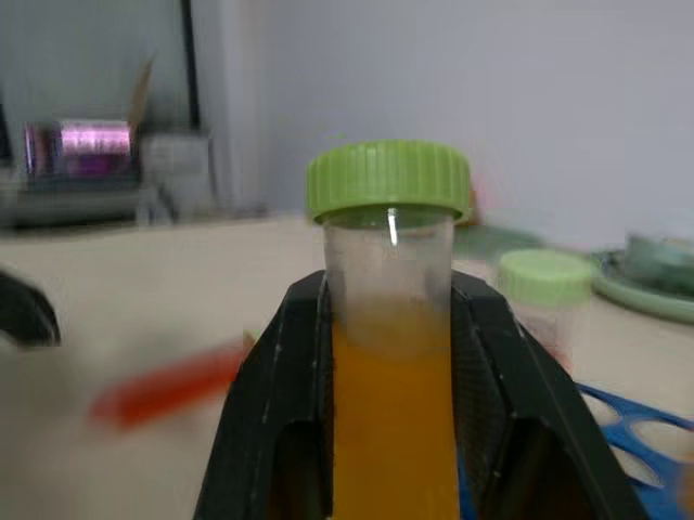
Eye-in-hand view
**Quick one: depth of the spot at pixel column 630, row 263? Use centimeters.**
It's about 45.6 cm away.

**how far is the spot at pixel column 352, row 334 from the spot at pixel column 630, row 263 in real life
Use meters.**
Somewhere around 0.488 m.

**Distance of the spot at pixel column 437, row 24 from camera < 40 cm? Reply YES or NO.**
NO.

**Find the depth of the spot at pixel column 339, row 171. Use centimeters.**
Somewhere near 7.5 cm.

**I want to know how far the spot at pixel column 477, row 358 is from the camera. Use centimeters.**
Roughly 6.8 cm from the viewpoint.

